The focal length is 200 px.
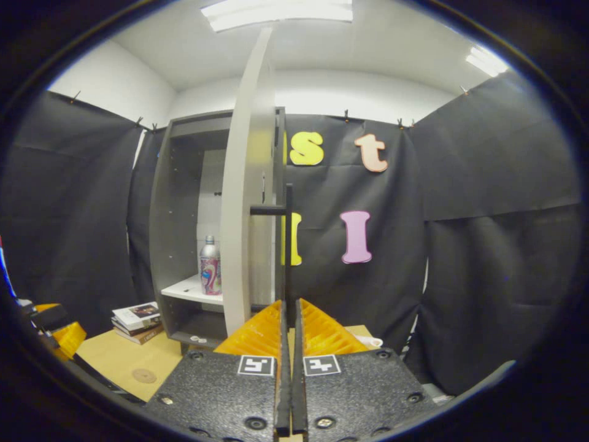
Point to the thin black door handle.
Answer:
(287,245)

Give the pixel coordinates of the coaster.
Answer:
(143, 376)

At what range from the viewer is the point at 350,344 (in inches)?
2.91

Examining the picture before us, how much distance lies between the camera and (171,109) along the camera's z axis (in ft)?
4.877

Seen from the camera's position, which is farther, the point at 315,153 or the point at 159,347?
the point at 315,153

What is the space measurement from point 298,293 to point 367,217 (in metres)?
0.594

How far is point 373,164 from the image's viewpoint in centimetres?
102.7

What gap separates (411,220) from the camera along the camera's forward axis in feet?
3.141

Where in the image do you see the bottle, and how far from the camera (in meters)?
[210,266], 0.503 meters

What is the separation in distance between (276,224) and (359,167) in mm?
774

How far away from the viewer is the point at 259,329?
0.098 meters

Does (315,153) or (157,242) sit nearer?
(157,242)

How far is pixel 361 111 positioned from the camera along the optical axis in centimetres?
113.2

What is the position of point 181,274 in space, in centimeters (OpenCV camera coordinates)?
(-42.2, 22.6, 62.0)

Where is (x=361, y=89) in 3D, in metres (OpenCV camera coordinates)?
(0.564, -1.236, 1.218)

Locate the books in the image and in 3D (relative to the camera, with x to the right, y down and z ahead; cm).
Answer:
(136,320), at (-68.2, 48.5, 53.4)

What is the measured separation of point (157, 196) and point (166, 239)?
0.165 metres

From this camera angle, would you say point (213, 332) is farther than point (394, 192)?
No

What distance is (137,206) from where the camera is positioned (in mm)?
949

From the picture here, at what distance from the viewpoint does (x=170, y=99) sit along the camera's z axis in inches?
57.24

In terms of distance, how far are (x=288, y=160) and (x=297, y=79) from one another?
3.352 feet
